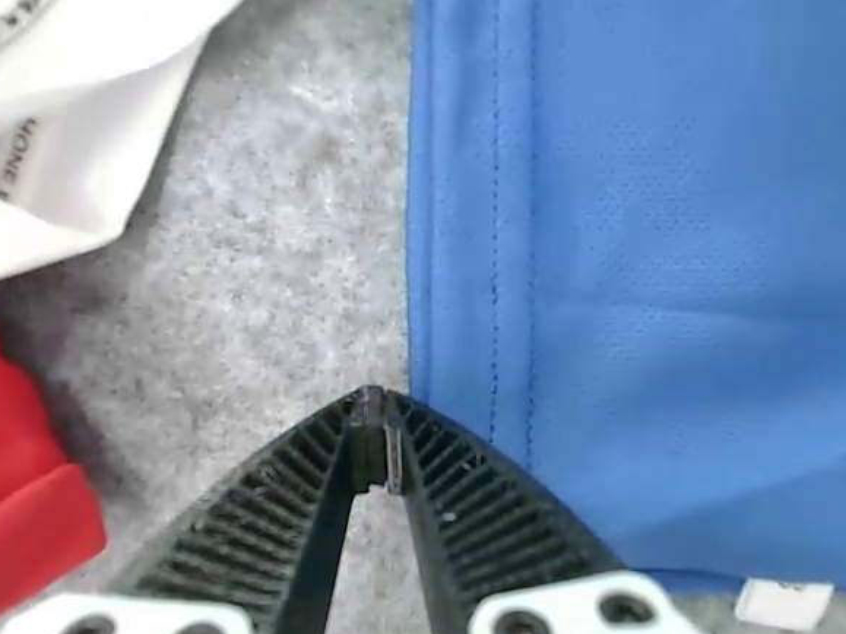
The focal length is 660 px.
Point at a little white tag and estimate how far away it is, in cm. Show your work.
Position in the image: (780, 601)
Edges: (737, 602), (826, 608)
Apparent span = √((826 - 737)² + (608 - 602)²) = 89 px
True span ≈ 1.7 cm
Distance from the camera = focal length × true span / apparent span = 660 × 1.7 / 89 = 12.6 cm
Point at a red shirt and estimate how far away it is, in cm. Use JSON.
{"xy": [13, 507], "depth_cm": 10.6}
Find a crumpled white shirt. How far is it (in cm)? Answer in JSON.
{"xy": [95, 83], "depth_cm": 11.3}
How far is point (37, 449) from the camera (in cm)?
11.6
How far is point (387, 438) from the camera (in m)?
0.112
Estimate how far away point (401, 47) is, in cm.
12.7
